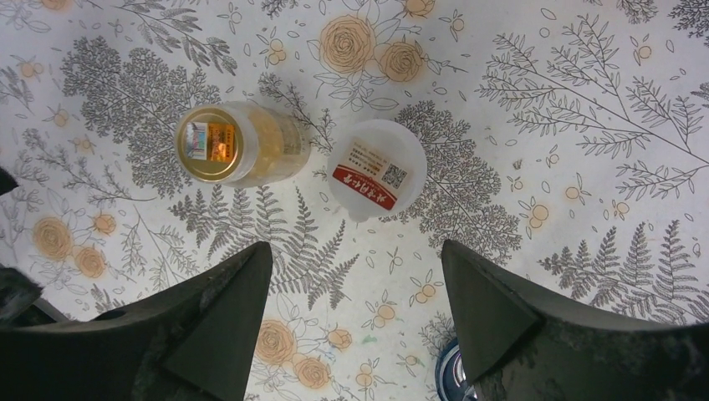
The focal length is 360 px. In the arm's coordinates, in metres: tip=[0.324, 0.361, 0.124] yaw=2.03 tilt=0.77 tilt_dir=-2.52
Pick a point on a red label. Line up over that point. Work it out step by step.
Red label: at (358, 181)
Going straight down, the gripper lands at: (383, 211)
Offset right in the image ~ -0.001 m
Offset up in the image ~ 0.027 m
Image right, in the arm's axes = (cos(yaw), sin(yaw)) = (cos(2.03), sin(2.03)) = (-0.443, 0.896)
Image up, in the arm's axes = (-sin(yaw), cos(yaw)) = (-0.896, -0.443)
Move = offset right * image right + offset up * image up = -0.001 * (-0.443, 0.896) + 0.027 * (-0.896, -0.443) = (-0.024, -0.013) m
Goal = tip + move = (0.324, 0.361) + (-0.024, -0.013) = (0.300, 0.348) m
Distance to move = sqrt((-0.024)**2 + (-0.013)**2) = 0.027 m
Lined up to begin with (within 0.02 m)? 0.027 >= 0.02, so no
